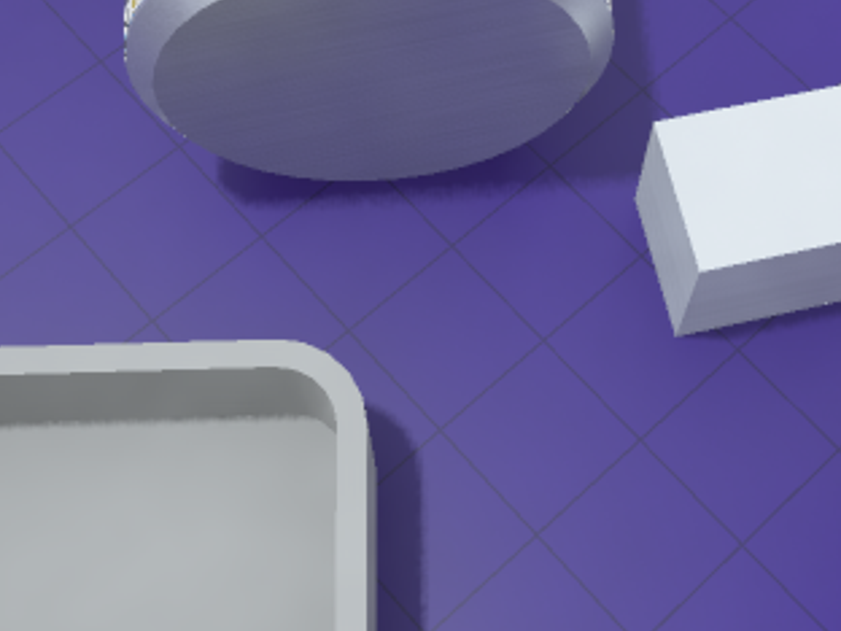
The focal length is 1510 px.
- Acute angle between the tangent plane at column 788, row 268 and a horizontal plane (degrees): 90°
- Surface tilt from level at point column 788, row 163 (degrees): 0°
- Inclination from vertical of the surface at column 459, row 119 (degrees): 0°
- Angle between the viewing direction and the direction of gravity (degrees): 21°
